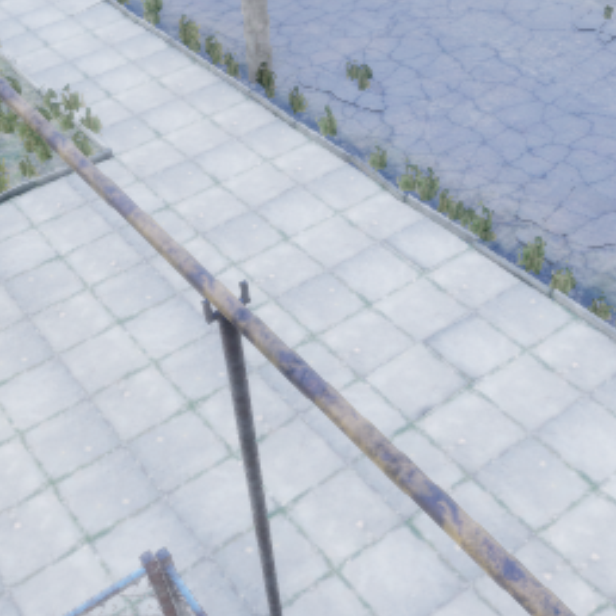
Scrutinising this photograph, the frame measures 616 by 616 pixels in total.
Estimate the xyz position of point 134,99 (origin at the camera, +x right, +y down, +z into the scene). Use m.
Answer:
(-3.45, -3.99, 15.81)

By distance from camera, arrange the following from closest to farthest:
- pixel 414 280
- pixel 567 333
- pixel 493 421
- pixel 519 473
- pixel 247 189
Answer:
pixel 519 473 → pixel 493 421 → pixel 567 333 → pixel 414 280 → pixel 247 189

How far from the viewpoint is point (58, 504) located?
871cm

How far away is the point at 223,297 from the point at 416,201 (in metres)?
8.64

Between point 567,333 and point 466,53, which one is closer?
point 567,333

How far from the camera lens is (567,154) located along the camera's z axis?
44.8 feet

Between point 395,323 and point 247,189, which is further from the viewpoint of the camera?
point 247,189

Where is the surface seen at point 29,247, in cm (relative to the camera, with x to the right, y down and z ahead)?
(-449, -90, 1243)

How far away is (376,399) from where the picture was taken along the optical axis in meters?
9.73

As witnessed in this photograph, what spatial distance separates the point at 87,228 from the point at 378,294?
5002mm

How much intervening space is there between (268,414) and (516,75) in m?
9.47

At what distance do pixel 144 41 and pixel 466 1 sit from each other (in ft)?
23.4

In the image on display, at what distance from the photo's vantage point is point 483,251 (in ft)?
38.4

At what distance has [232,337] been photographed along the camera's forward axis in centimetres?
456

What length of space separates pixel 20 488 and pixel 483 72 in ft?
38.7

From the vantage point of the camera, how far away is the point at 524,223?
40.4 ft

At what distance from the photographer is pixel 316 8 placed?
60.4 ft

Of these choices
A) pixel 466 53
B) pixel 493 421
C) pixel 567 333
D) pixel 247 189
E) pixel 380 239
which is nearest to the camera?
pixel 493 421

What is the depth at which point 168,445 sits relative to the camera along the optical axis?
9312 mm

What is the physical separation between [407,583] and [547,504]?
1.91m

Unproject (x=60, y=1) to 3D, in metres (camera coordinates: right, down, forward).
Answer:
(-5.94, -7.14, 19.40)

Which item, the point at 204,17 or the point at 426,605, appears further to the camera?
the point at 204,17

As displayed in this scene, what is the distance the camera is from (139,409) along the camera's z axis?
977 cm
